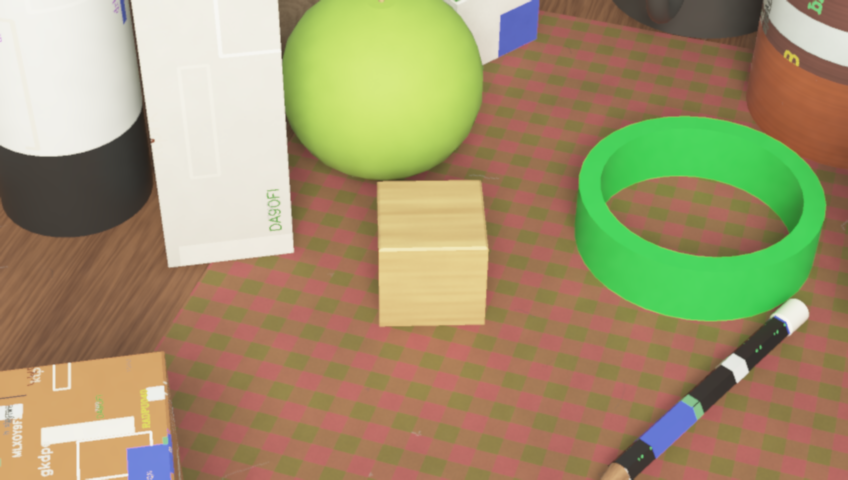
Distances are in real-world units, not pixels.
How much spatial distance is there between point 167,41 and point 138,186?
10.0 cm

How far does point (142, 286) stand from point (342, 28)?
121mm

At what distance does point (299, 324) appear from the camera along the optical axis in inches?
21.02

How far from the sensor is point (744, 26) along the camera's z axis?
67.5 centimetres

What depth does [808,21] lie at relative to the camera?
57.5 centimetres

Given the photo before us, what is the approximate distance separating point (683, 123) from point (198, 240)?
0.196m

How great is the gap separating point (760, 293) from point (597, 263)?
60 millimetres

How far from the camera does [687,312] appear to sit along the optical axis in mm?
536

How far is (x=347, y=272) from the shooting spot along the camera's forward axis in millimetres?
555

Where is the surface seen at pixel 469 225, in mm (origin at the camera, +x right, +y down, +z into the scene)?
(16, -5, 518)

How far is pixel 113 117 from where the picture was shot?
0.545 meters

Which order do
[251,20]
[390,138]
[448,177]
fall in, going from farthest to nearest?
1. [448,177]
2. [390,138]
3. [251,20]

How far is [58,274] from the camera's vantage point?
0.554 metres

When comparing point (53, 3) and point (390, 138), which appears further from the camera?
point (390, 138)

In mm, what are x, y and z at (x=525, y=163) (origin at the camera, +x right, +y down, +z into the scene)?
(41, -31, 605)

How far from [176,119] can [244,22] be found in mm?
45

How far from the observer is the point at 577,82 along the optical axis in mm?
648

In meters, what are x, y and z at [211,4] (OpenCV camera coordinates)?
(-0.069, -0.077, 0.484)

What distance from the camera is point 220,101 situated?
51.0cm

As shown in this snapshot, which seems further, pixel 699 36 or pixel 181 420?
pixel 699 36

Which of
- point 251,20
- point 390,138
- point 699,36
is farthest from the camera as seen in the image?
point 699,36

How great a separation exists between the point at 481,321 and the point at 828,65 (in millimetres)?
175

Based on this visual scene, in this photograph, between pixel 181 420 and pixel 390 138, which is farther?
pixel 390 138
